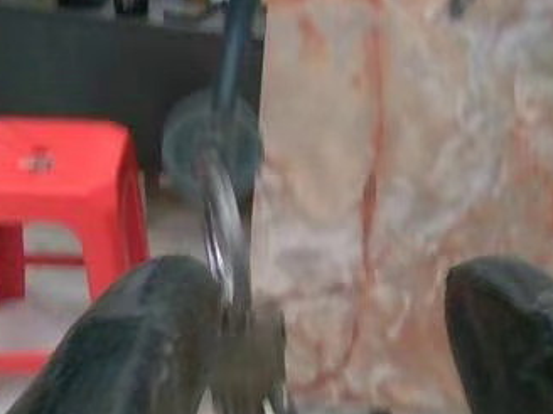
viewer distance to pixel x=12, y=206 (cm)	103.4
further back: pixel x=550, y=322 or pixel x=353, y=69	pixel x=353, y=69
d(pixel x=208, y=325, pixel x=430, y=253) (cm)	77.9
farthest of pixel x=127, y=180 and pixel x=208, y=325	pixel x=127, y=180
